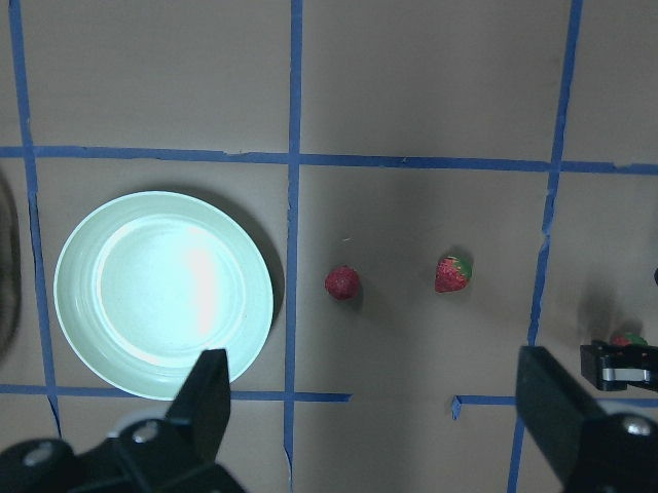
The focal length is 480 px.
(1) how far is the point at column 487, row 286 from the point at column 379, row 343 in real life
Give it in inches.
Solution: 4.6 inches
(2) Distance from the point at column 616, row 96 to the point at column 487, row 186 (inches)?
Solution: 5.3 inches
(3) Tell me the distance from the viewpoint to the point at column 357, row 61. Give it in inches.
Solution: 16.3 inches
